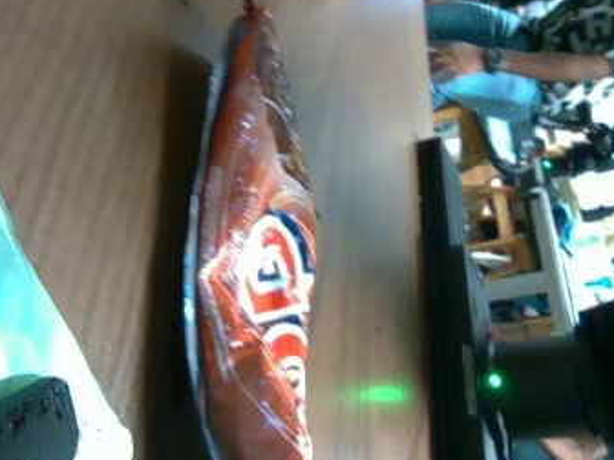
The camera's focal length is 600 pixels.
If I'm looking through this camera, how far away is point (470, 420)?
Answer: Estimated at 13.9 in.
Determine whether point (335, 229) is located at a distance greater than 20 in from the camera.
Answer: no
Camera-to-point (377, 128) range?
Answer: I'd say 15.7 in.
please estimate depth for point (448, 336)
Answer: It's about 15.2 in away.
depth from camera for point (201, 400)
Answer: It's roughly 5.8 in from the lens.
